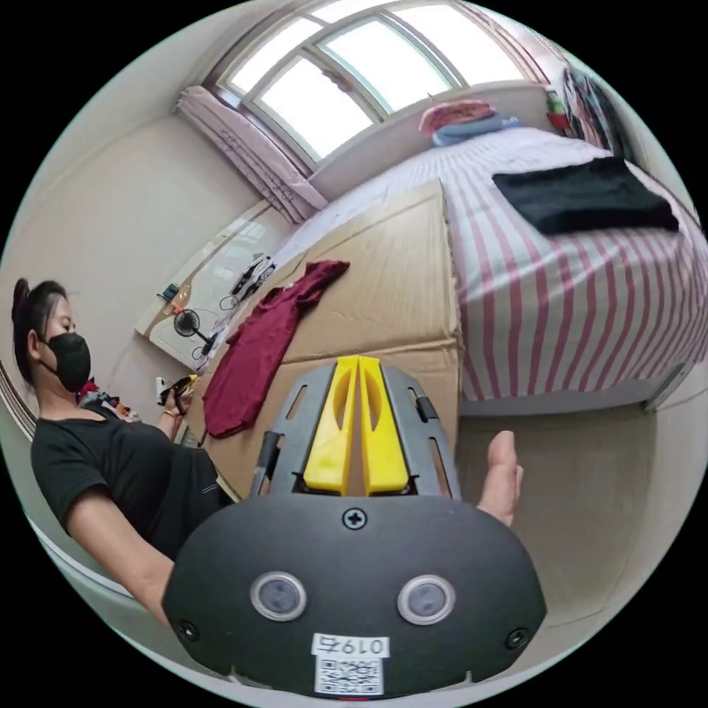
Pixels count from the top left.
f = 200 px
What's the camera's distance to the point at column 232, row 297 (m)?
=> The point at column 232, row 297 sits about 1.419m away.
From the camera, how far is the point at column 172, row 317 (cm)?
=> That's 121.2cm.
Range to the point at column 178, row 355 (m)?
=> 1.232m from the camera.
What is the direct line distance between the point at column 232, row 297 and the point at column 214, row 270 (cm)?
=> I'd say 44.4cm.
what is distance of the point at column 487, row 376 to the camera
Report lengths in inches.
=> Approximately 12.9in.
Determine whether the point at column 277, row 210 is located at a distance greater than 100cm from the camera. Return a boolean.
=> True
